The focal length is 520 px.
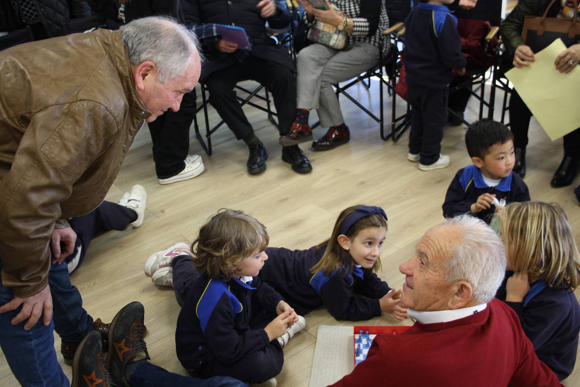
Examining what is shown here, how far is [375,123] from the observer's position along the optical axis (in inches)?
158

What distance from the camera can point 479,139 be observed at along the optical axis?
2238 millimetres

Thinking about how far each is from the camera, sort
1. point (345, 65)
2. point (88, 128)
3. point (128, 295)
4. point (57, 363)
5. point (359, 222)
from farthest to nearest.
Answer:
point (345, 65), point (128, 295), point (359, 222), point (57, 363), point (88, 128)

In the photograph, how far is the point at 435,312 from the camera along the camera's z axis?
3.94 feet

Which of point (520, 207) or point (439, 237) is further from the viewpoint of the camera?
point (520, 207)

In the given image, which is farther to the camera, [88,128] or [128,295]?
[128,295]

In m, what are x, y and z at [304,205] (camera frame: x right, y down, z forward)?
(0.08, 0.07, 2.93)

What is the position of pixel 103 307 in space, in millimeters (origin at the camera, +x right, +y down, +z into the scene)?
(-805, 492, 2227)

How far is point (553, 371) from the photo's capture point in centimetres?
168

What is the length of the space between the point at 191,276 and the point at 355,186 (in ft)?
4.28

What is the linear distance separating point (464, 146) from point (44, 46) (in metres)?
2.81

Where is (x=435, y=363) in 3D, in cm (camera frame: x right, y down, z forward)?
(32, 37, 112)

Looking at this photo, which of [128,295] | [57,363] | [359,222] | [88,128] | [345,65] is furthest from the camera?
[345,65]

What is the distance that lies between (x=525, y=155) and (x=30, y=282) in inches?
112

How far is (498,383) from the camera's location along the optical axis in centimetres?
118

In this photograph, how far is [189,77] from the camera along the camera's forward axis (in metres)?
1.46

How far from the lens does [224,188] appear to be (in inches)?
126

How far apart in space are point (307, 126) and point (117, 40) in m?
2.17

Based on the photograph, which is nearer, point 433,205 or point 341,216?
point 341,216

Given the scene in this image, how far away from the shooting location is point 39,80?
4.09ft

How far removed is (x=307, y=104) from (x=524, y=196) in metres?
1.62

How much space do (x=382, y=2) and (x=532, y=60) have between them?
108cm

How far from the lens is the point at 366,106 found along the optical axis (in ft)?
14.0
